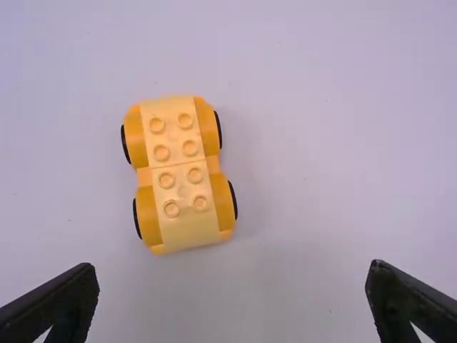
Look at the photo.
Must the studded yellow brick near (184, 203) travel right to line up horizontally with the gripper, which stays where it is? Return a boolean.

true

If the gripper wants to line up with the black wheel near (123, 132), which way should it move laterally?

left

Toward the studded yellow brick near (184, 203), does the black wheel need to move up or down in the image?

down

